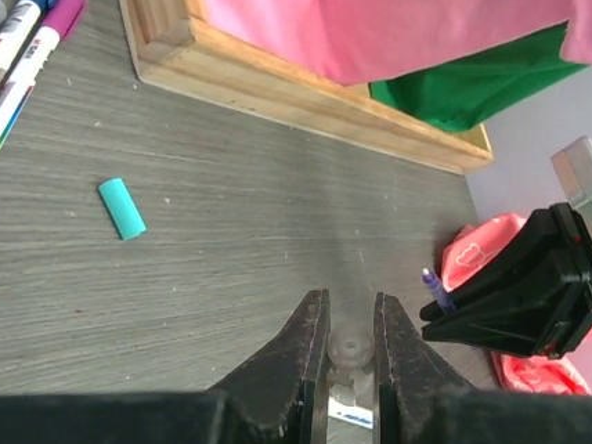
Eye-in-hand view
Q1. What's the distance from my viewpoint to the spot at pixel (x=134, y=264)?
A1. approx. 28.8 centimetres

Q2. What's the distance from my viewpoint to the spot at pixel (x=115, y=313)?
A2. approx. 26.9 centimetres

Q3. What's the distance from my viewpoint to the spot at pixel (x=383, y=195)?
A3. approx. 55.4 centimetres

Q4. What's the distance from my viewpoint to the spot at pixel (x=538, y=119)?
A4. approx. 78.3 centimetres

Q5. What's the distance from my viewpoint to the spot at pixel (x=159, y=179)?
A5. approx. 32.1 centimetres

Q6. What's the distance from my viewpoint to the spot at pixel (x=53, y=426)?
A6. approx. 3.4 centimetres

